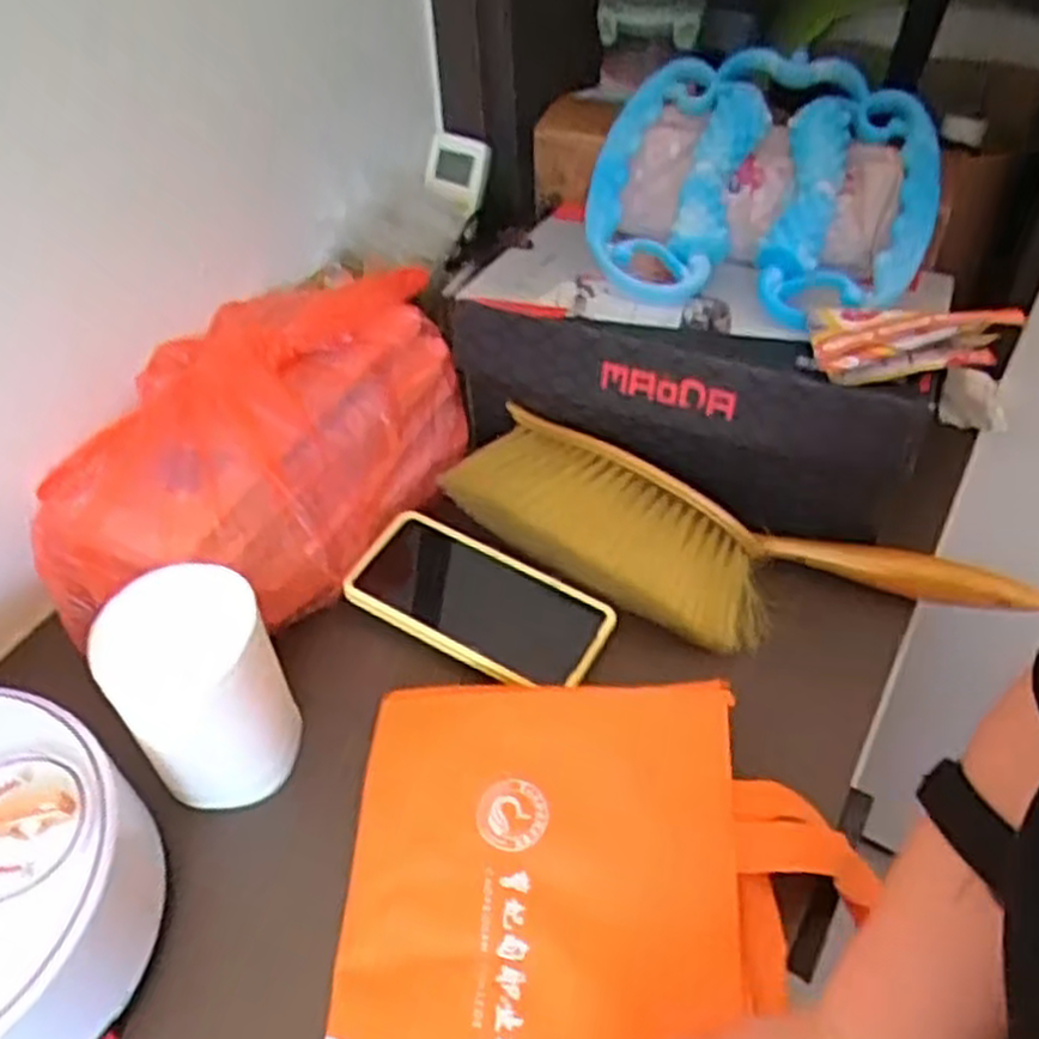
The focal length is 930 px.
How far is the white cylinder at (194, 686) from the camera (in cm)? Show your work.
Opposite edges: (152, 570), (242, 808)
Actual size ~ 14.2 cm
Size in the image = sqrt((242 - 152)**2 + (808 - 570)**2) = 254 px
Depth = focal length * actual size / size in the image = 930 * 14.2 / 254 = 52.0 cm
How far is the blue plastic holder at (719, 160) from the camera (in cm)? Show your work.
Opposite edges: (587, 191), (940, 189)
Actual size ~ 25.4 cm
Size in the image = sqrt((940 - 587)**2 + (191 - 189)**2) = 353 px
Depth = focal length * actual size / size in the image = 930 * 25.4 / 353 = 66.9 cm
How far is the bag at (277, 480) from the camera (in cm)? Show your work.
Opposite edges: (33, 530), (463, 405)
Actual size ~ 29.7 cm
Size in the image = sqrt((463 - 33)**2 + (530 - 405)**2) = 448 px
Depth = focal length * actual size / size in the image = 930 * 29.7 / 448 = 61.7 cm
